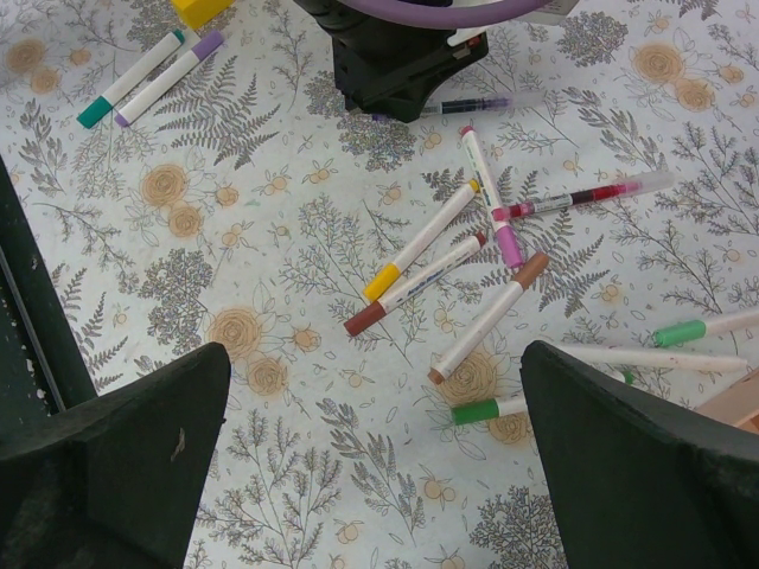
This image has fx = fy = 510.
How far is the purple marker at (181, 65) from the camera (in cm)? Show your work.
Real span ≈ 12.4 cm
Edges: (117, 123), (219, 33)
Span in pixels = √((219 − 117)² + (123 − 33)²) = 136 px
Distance = focal length × real span / span in pixels = 510 × 12.4 / 136 = 46.5 cm
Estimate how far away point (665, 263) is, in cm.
37.3
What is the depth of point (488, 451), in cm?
34.3
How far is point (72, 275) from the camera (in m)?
0.408
